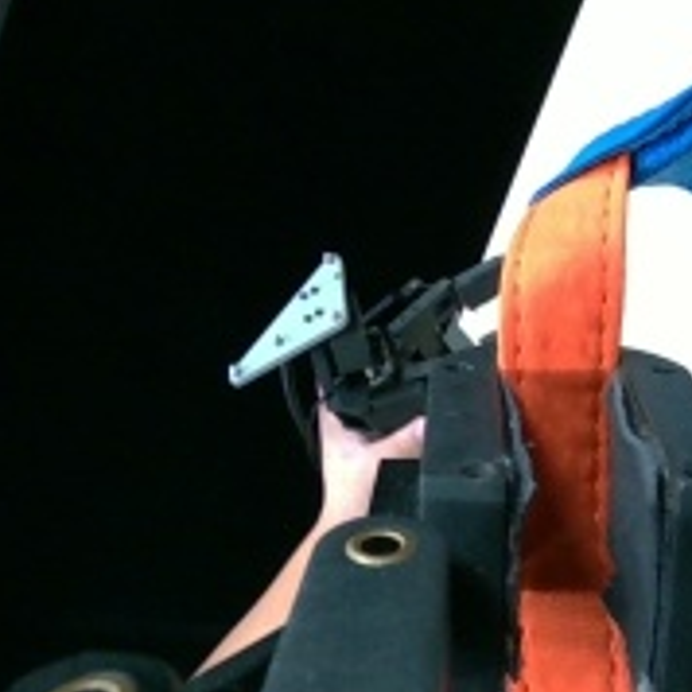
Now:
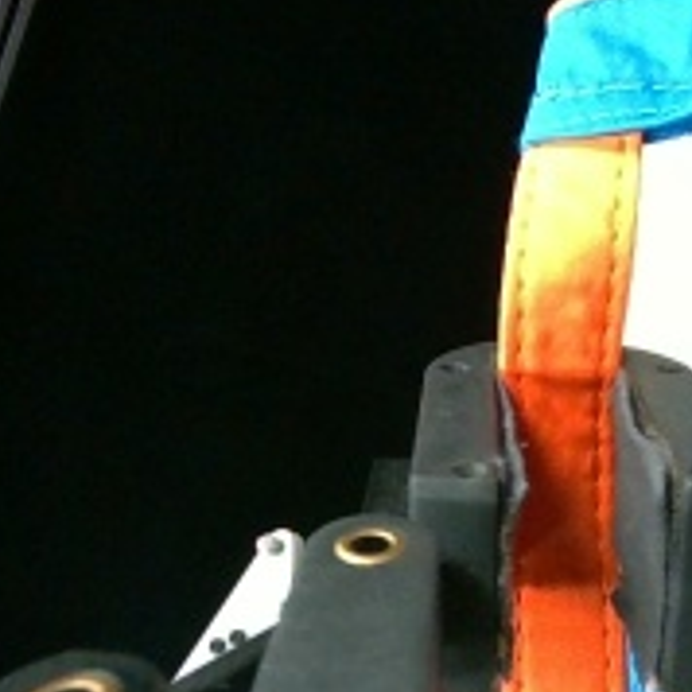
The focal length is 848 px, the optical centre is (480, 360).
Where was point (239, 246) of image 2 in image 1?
[246, 121]
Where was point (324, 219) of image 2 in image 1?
[328, 99]
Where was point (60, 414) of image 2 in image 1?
[75, 273]
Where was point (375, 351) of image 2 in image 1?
[372, 231]
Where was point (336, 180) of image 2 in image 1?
[340, 62]
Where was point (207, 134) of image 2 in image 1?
[219, 8]
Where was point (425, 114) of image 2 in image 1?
[427, 1]
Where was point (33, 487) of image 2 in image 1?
[49, 343]
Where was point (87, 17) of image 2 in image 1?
out of view
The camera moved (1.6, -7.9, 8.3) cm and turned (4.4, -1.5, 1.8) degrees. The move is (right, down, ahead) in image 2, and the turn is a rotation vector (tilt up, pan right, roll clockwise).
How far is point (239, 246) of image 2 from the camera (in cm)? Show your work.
Same point in image 1: (246, 121)
Lens distortion: small
With the camera's turn undone = (246, 121) rotated by (-4.4, 1.5, -1.8) degrees = (268, 198)
Disparity in y = 198 − 246 = -48 px
Pixels from centre = 198 − 360 = -162 px
Depth = (focal length × move down − pixels from centre × move ahead) / disparity = (848 × (-7.9) − (-162) × 8.3) / (-48) = (-6699.2 − (-1344.6)) / (-48) = -5354.6 / (-48) = 111.6 cm
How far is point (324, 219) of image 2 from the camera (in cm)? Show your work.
Same point in image 1: (328, 99)
Lens distortion: small
With the camera's turn undone = (328, 99) rotated by (-4.4, 1.5, -1.8) degrees = (347, 174)
Disparity in y = 174 − 219 = -45 px
Pixels from centre = 174 − 360 = -186 px
Depth = (focal length × move down − pixels from centre × move ahead) / disparity = (848 × (-7.9) − (-186) × 8.3) / (-45) = (-6699.2 − (-1543.8)) / (-45) = -5155.4 / (-45) = 114.6 cm
